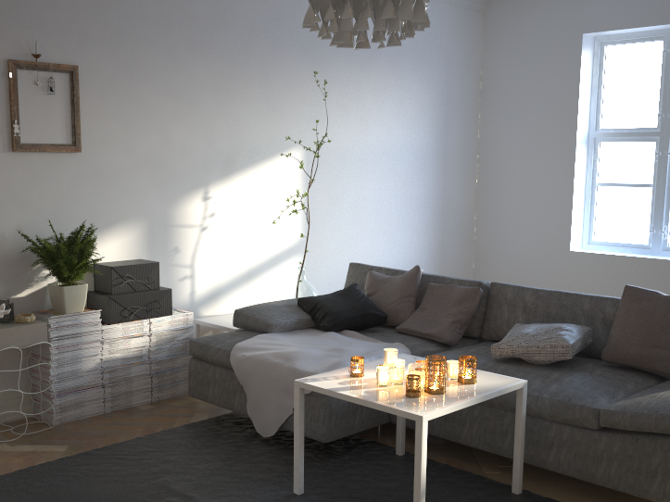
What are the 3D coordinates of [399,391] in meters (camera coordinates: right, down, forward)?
(0.26, 0.56, 3.27)

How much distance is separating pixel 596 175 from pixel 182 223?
3.57m

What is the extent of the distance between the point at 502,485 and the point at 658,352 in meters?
0.96

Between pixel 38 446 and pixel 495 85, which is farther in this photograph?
pixel 495 85

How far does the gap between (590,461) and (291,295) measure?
249 centimetres

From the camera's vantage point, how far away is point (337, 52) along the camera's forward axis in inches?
235

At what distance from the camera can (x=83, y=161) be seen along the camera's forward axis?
15.1 ft

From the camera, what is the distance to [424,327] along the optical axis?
183 inches

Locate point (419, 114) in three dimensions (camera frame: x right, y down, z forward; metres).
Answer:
(0.68, -1.10, 6.71)

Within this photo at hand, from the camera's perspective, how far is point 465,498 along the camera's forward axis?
3.44 meters

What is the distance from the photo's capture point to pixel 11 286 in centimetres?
434

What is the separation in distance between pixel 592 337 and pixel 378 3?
258cm

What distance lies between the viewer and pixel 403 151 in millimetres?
6611

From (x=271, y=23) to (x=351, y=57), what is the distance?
0.80m

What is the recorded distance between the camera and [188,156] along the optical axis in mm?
5106

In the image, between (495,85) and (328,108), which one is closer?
(328,108)

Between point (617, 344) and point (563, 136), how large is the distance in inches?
126

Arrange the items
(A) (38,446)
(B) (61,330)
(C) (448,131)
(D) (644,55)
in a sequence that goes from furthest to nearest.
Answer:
(C) (448,131)
(D) (644,55)
(B) (61,330)
(A) (38,446)

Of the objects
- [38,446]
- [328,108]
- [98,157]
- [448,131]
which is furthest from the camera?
[448,131]

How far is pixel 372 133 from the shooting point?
20.8 ft

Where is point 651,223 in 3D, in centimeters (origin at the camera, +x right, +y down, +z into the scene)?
(248, -21, 655)

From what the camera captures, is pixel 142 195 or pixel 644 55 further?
pixel 644 55

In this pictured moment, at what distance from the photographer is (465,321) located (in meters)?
4.58
